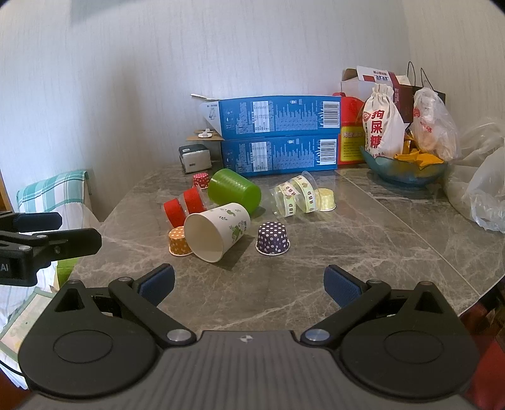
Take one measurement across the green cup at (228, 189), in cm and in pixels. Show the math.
Physical size ≈ 10.3 cm
Endpoints: (210, 179), (258, 206)
Size in the image = sqrt((258 - 210)^2 + (206 - 179)^2) = 55 px
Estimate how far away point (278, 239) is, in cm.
31.8
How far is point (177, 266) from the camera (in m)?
0.32
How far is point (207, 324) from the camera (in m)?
0.23
